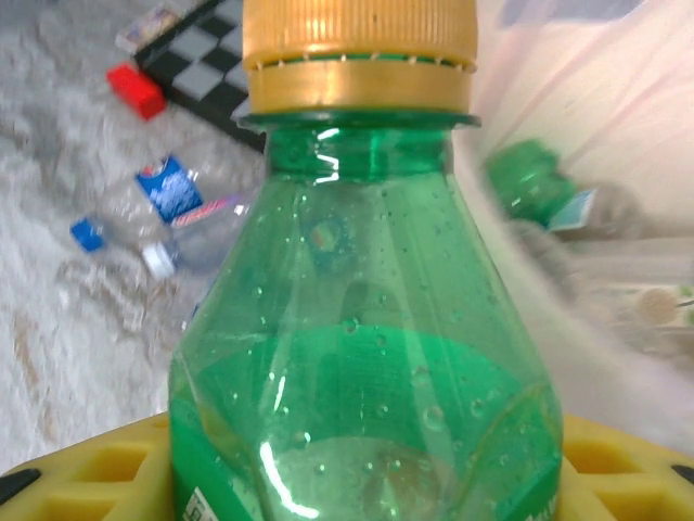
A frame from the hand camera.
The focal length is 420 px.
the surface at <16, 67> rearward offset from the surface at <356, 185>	43 centimeters.
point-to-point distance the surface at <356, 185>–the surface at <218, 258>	34 centimeters.
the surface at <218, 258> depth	39 centimeters.
